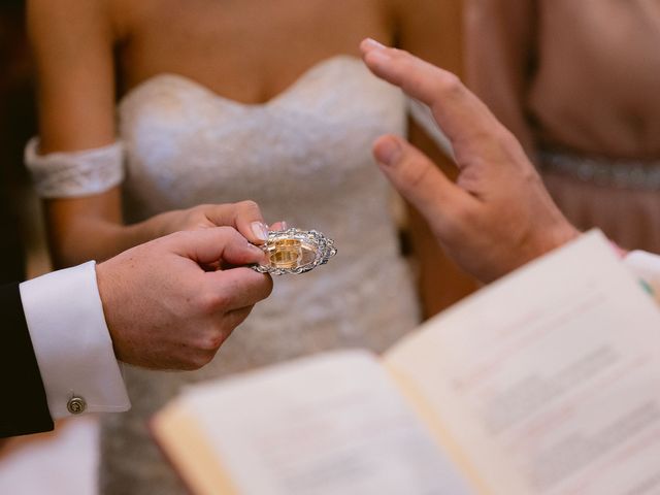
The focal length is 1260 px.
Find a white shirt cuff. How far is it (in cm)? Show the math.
Pixel: (73, 341)
Endpoints: (53, 273), (94, 411)
Size in the image = √((94 - 53)² + (411 - 273)²) = 144 px
True size ≈ 8.7 cm
Distance = focal length × true size / size in the image = 1260 × 8.7 / 144 = 76.1 cm
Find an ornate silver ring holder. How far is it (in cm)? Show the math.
Pixel: (295, 252)
Endpoints: (253, 266), (333, 244)
Size in the image = √((333 - 253)² + (266 - 244)²) = 83 px
True size ≈ 4.9 cm
Distance = focal length × true size / size in the image = 1260 × 4.9 / 83 = 74.4 cm
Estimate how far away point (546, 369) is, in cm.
64.2
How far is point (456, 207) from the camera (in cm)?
73.0
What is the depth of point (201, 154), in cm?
96.3
